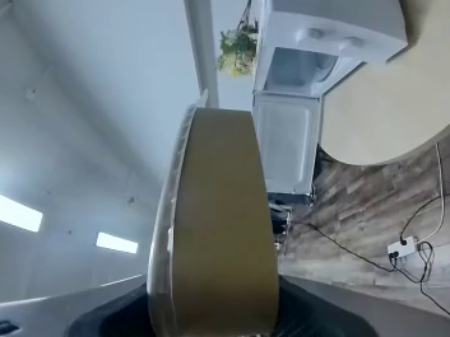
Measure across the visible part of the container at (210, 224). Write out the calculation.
Physical size ≈ 5.5 cm
Opposite edges: (155, 227), (271, 221)
Size in pixels = √((271 - 155)² + (227 - 221)²) = 116 px
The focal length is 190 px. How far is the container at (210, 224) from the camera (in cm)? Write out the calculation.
Distance = focal length · physical size / size in pixels = 190 · 5.5 / 116 = 9.0 cm
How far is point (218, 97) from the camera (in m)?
1.988
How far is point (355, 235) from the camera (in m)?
1.368
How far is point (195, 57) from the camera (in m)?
1.489
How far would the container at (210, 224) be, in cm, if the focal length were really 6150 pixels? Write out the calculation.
Distance = focal length · physical size / size in pixels = 6150 · 5.5 / 116 = 291.6 cm
